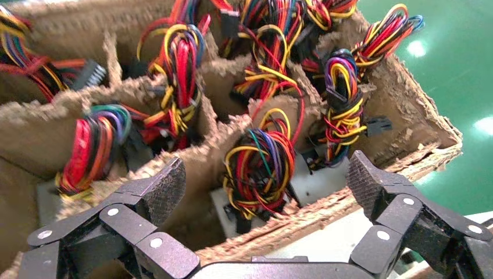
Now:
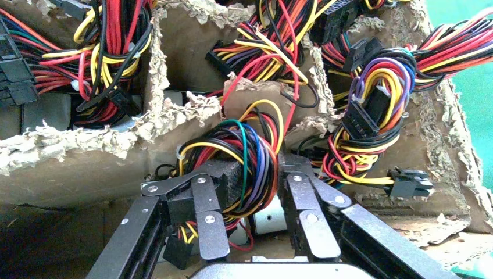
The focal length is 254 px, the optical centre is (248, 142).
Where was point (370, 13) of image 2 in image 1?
[327, 31]
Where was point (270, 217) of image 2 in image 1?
[308, 194]
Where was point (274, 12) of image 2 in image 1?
[264, 54]
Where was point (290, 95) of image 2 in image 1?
[293, 99]
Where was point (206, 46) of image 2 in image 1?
[228, 87]
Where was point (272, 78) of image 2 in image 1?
[275, 93]
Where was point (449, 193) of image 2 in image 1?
[421, 128]
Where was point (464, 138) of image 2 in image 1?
[416, 88]
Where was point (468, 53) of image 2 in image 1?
[388, 38]
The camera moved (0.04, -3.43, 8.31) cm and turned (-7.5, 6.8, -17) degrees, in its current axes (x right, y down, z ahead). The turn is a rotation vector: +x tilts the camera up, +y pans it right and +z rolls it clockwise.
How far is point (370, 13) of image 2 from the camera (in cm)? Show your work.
Match in image 1: (327, 31)
Lens distortion: small
With the camera's turn undone = (327, 31) rotated by (7.5, -6.8, 17) degrees = (333, 19)
Parallax in x = 333 - 370 = -37 px
Pixels from centre = 333 - 248 = 85 px
Depth = (focal length · move right - pixels from centre · move ahead) / parallax = (254 · 0.04 - 85 · 8.31) / (-37) = (10.16 - 706.35) / (-37) = -696.19 / (-37) = 18.8 cm
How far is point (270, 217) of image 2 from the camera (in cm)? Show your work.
Match in image 1: (308, 194)
Lens distortion: small
With the camera's turn undone = (308, 194) rotated by (7.5, -6.8, 17) degrees = (264, 170)
Parallax in y = 170 - 217 = -47 px
Pixels from centre = 170 - 142 = 28 px
Depth = (focal length · move down - pixels from centre · move ahead) / parallax = (254 · (-3.43) - 28 · 8.31) / (-47) = (-871.22 - 232.68) / (-47) = -1103.9 / (-47) = 23.5 cm
